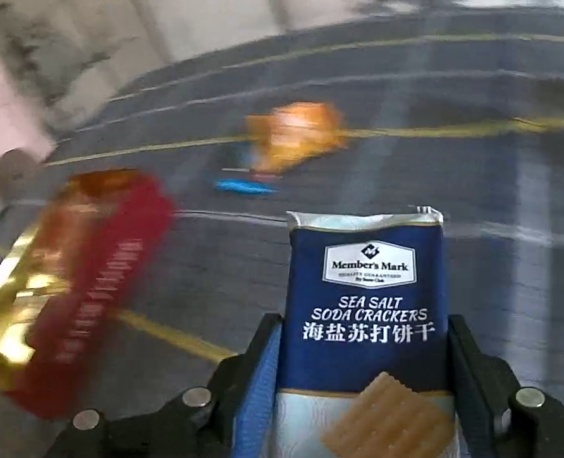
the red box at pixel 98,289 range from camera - 0.29 meters
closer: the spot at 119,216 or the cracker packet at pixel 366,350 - the cracker packet at pixel 366,350
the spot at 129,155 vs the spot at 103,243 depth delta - 0.23 meters
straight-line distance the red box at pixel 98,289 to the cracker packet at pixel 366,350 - 0.25 meters
